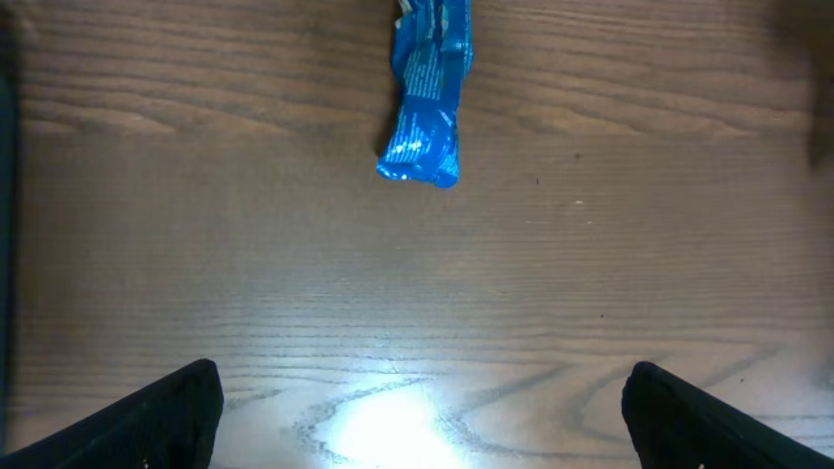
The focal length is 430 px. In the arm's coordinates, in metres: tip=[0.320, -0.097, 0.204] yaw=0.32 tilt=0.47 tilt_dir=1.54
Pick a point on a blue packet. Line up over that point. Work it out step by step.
Blue packet: pixel (433, 56)
Going straight down, the gripper lands at: (368, 276)
Error right in the image ≈ 0.039 m
Error up in the image ≈ 0.148 m
Image right, in the arm's axes = (cos(yaw), sin(yaw)) = (cos(0.32), sin(0.32)) = (0.949, 0.315)
Image up, in the arm's axes = (-sin(yaw), cos(yaw)) = (-0.315, 0.949)
Move = error right * image right + error up * image up = 0.039 * (0.949, 0.315) + 0.148 * (-0.315, 0.949) = (-0.010, 0.153) m
Target = tip + move = (0.320, -0.097) + (-0.010, 0.153) = (0.310, 0.056) m
Length of the move = sqrt((-0.010)^2 + 0.153^2) = 0.153 m
Lined up before moving (within 0.02 m)? 0.153 >= 0.02, so no
